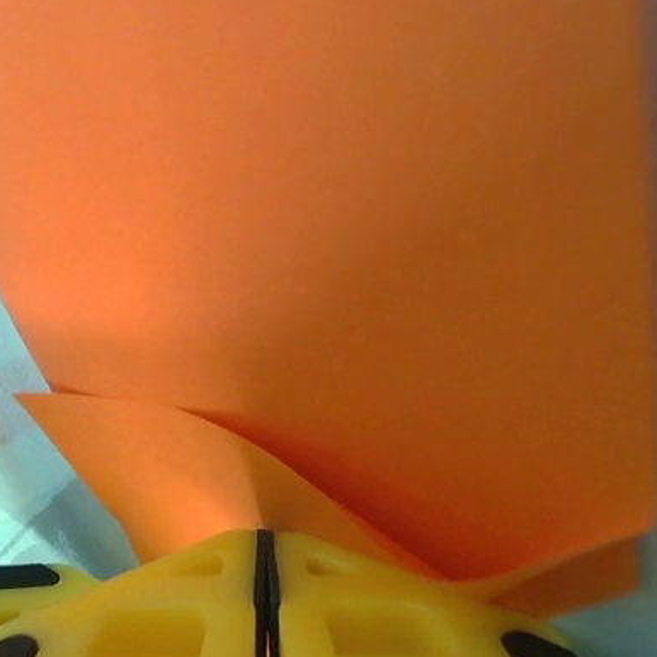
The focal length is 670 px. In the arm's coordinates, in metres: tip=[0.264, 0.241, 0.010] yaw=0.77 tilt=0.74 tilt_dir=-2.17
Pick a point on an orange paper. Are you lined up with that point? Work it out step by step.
Orange paper: pixel (291, 167)
Spot straight below the gripper: (282, 550)
Offset right in the image ≈ 0.003 m
Offset up in the image ≈ 0.059 m
Image right, in the arm's axes = (cos(yaw), sin(yaw)) = (cos(0.77), sin(0.77)) = (0.718, 0.696)
Image up, in the arm's axes = (-sin(yaw), cos(yaw)) = (-0.696, 0.718)
Move = offset right × image right + offset up × image up = 0.003 × (0.718, 0.696) + 0.059 × (-0.696, 0.718) = (-0.039, 0.044) m
Goal = tip + move = (0.264, 0.241) + (-0.039, 0.044) = (0.225, 0.285) m
Distance to move = √((-0.039)² + 0.044²) = 0.059 m
Lined up (within 0.02 m)? 0.059 ≥ 0.02, so no
